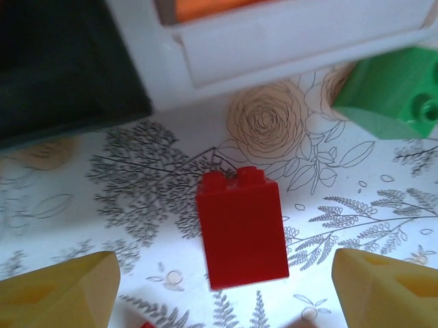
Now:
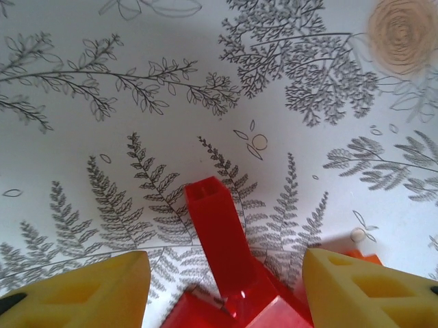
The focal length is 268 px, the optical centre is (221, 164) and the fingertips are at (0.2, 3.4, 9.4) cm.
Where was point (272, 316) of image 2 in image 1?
out of view
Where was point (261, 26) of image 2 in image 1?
[129, 184]
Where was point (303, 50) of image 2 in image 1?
[176, 184]
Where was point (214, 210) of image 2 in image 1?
out of view
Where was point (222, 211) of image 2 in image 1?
out of view
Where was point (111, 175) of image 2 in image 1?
out of view
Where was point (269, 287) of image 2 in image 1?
out of view
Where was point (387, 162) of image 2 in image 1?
[306, 239]
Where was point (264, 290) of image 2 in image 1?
out of view
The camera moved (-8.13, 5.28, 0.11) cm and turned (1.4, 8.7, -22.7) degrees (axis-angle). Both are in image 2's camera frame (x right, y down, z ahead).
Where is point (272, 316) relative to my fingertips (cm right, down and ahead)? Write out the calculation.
Match in image 1: out of view, so can't triangulate
Depth by eye ≈ 10.0 cm
Right of the camera = (x − centre x) × depth / focal length = (272 − 221) × 10.0 / 268 = 1.9 cm
Down from the camera = (y − centre y) × depth / focal length = (316 − 164) × 10.0 / 268 = 5.7 cm
From the fingertips = (right, down, depth) − fingertips = (1.9, 5.7, 10.0) − (0.2, 3.4, 9.4) = (1.7, 2.3, 0.6) cm
Between the fingers? no
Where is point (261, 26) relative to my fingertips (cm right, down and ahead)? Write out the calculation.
Match in image 1: (129, 184)
Lens distortion: small
Corrected for the turn = (129, 184) rotated by (-1.4, -8.7, 22.7) degrees = (80, 144)
Shift in x = 80 − 261 = -181 px
Pixels from centre = 80 − 221 = -141 px
Depth = (focal length × move right − pixels from centre × move ahead) / shift = (268 × (-8.13) − (-141) × 0.11) / (-181) = (-2178.84 − (-15.51)) / (-181) = -2163.33 / (-181) = 12.0 cm
Right of the camera = (x − centre x) × depth / focal length = (261 − 221) × 12.0 / 268 = 1.8 cm
Down from the camera = (y − centre y) × depth / focal length = (26 − 164) × 12.0 / 268 = -6.2 cm
From the fingertips = (right, down, depth) − fingertips = (1.8, -6.2, 12.0) − (0.2, 3.4, 9.4) = (1.6, -9.6, 2.6) cm
Between the fingers? no
